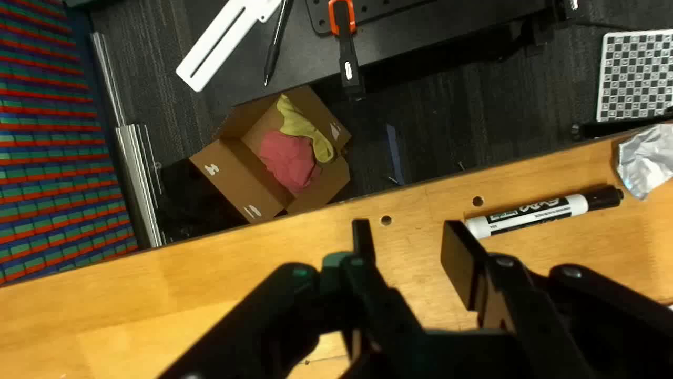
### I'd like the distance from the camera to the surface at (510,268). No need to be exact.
It's about 12 cm away.

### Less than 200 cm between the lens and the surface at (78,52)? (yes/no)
yes

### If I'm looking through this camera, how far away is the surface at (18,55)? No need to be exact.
96 cm.

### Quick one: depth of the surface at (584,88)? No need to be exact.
110 cm, roughly.

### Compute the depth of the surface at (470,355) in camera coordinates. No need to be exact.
Looks like 9 cm.

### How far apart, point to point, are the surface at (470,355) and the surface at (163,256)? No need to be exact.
Around 36 cm, point to point.

